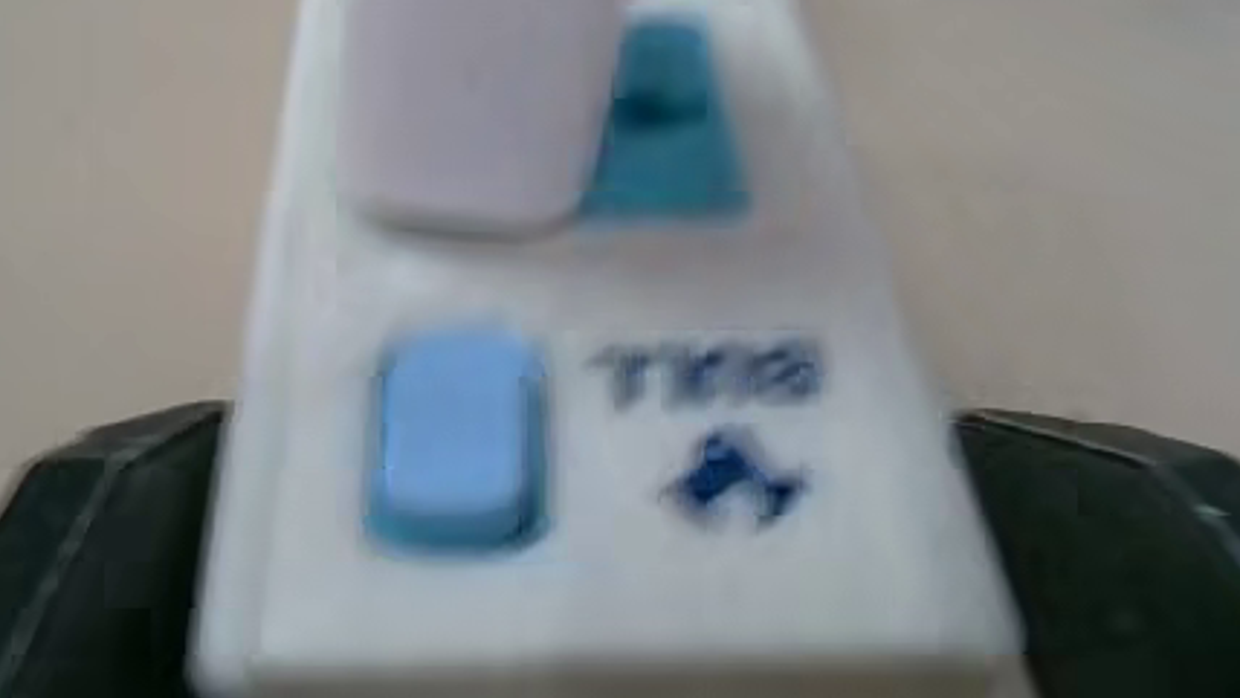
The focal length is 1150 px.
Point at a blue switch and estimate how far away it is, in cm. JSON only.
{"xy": [456, 444], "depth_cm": 8.1}
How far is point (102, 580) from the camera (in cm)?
7.0
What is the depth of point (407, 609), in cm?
7.5
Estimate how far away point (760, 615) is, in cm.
7.5
